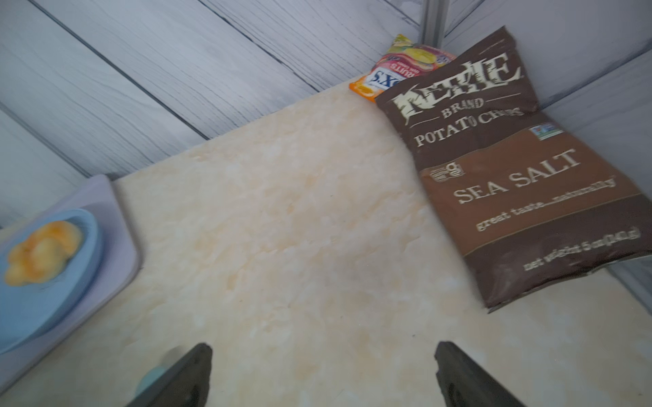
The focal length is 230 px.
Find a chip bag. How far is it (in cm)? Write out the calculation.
Position in the image: (522, 183)
Edges: (461, 54), (580, 276)
Apparent span = √((580 − 461)² + (276 − 54)²) = 252 px
True span ≈ 25.1 cm
Depth = focal length × true span ÷ apparent span = 230 × 25.1 ÷ 252 = 22.9 cm
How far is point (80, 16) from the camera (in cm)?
29.6
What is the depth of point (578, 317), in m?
0.180
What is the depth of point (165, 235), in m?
0.323
